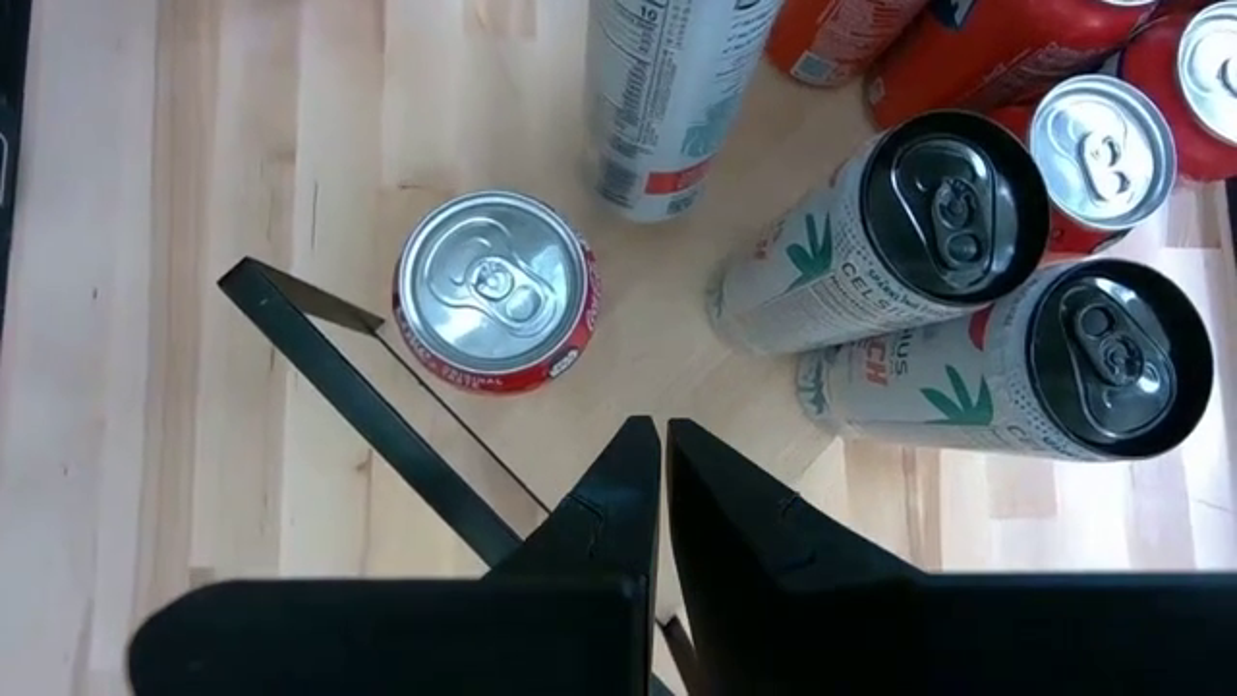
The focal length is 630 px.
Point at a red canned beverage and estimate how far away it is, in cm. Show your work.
Pixel: (1093, 132)
Endpoints: (1063, 81), (1124, 236)
Size in pixels = √((1124 − 1063)² + (236 − 81)²) = 167 px
Physical size ≈ 5.6 cm
Depth = focal length × physical size / size in pixels = 630 × 5.6 / 167 = 21.1 cm
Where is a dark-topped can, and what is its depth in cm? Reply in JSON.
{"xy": [1067, 376], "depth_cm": 16.5}
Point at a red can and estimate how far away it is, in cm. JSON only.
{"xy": [986, 51], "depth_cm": 25.2}
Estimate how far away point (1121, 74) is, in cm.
23.2
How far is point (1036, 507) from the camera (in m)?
0.370
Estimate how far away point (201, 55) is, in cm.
34.7
